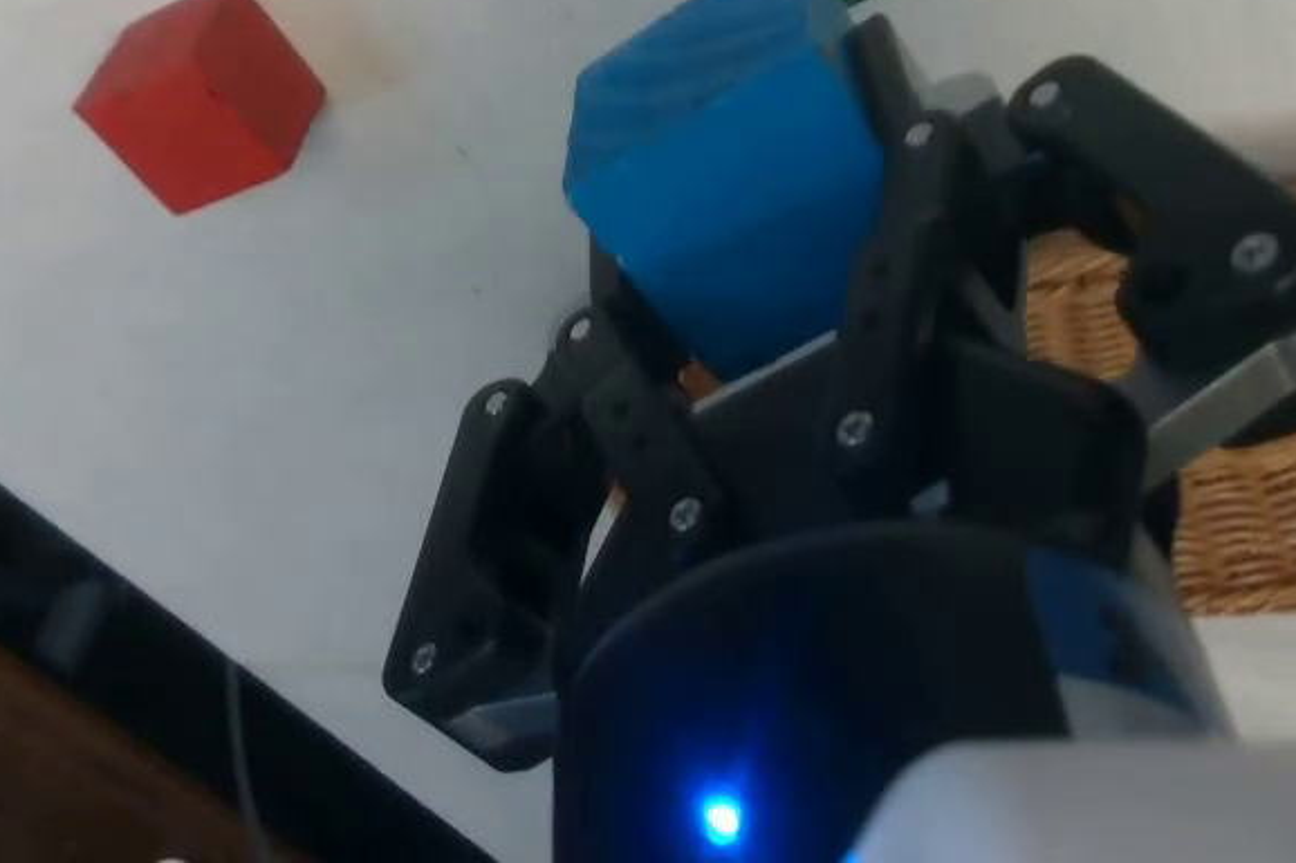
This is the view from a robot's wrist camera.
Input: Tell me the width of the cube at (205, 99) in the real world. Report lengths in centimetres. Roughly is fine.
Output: 7 centimetres
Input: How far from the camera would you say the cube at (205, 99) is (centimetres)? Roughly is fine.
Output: 42 centimetres
